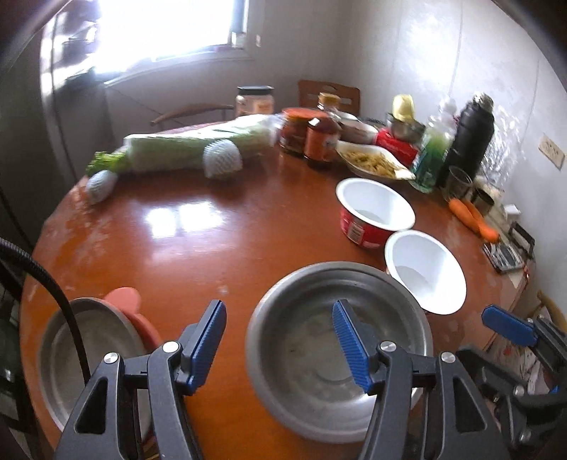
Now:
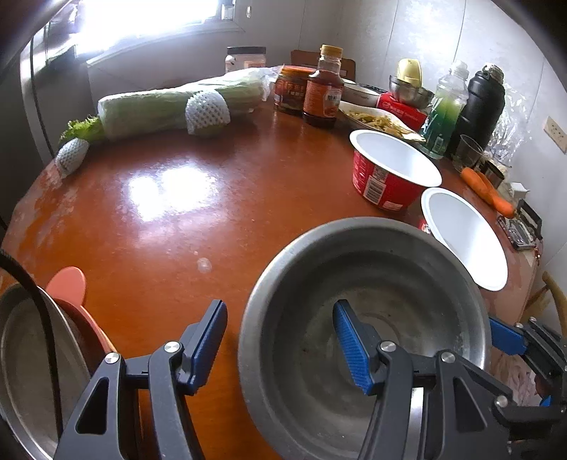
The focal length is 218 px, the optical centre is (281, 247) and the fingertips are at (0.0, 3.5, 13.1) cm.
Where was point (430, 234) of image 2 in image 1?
[387, 273]
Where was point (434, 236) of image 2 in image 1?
[393, 276]
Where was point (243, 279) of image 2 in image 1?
[249, 302]
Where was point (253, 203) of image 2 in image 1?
[260, 244]
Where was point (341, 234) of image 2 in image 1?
[326, 272]
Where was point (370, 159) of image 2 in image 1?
[351, 211]
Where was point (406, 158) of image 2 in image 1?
[387, 202]
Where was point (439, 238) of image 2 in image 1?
[397, 278]
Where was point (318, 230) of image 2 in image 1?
[309, 268]
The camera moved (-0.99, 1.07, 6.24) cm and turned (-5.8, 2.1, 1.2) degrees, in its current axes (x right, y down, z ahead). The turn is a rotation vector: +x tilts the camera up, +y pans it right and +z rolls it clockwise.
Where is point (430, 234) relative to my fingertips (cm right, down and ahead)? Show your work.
Same point in image 1: (387, 273)
Lens distortion: too large to triangulate
Estimated depth ≈ 12.4 cm
Right of the camera ≈ 10.2 cm
Down from the camera ≈ -0.9 cm
From the fingertips = (right, down, depth) − fingertips = (10.2, -0.9, 12.4) − (0.0, 3.5, 13.1) = (10.2, -4.4, -0.7) cm
Is that point where the fingertips would close? no
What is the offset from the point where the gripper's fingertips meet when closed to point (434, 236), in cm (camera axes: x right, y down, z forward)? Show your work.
Same point in image 1: (393, 276)
Lens distortion: too large to triangulate
Estimated depth ≈ 11.9 cm
Right of the camera ≈ 10.2 cm
Down from the camera ≈ -0.7 cm
From the fingertips = (right, down, depth) − fingertips = (10.2, -0.7, 11.9) − (0.0, 3.5, 13.1) = (10.2, -4.2, -1.2) cm
Is that point where the fingertips would close? no
